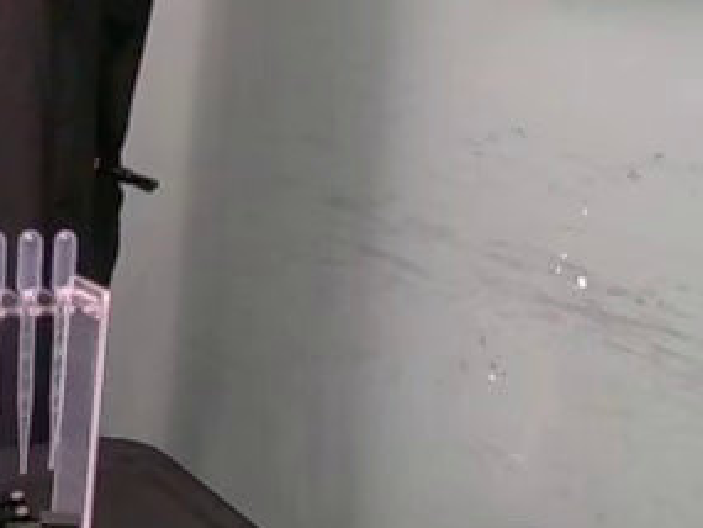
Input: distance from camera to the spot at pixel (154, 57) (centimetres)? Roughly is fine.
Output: approximately 144 centimetres
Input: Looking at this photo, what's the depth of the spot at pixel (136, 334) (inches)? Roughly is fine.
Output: approximately 60 inches
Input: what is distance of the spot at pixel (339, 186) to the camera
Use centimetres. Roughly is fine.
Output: approximately 110 centimetres
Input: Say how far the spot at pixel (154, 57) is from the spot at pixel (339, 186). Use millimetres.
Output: approximately 492 millimetres
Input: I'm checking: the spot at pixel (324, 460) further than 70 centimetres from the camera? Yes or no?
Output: yes
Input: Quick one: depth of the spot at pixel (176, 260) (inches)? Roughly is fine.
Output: approximately 55 inches
